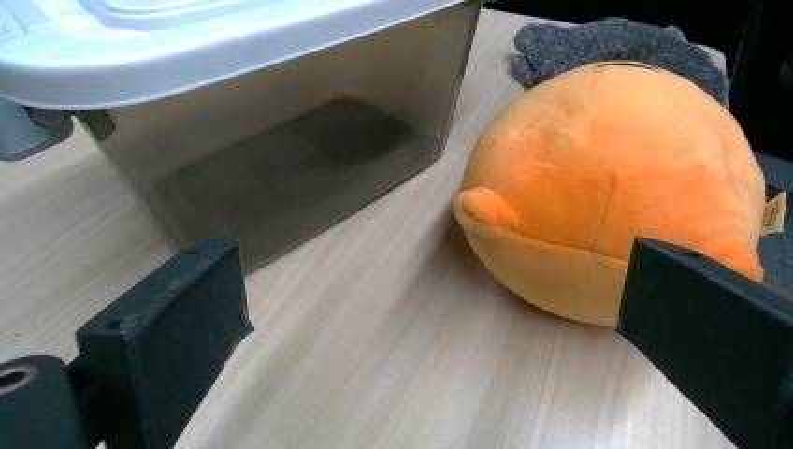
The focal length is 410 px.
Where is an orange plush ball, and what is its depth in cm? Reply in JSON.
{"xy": [612, 159], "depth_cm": 14.8}
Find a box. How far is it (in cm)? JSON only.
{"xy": [262, 107], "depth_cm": 15.8}
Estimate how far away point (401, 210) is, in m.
0.261
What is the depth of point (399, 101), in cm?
21.3
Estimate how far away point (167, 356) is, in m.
0.064
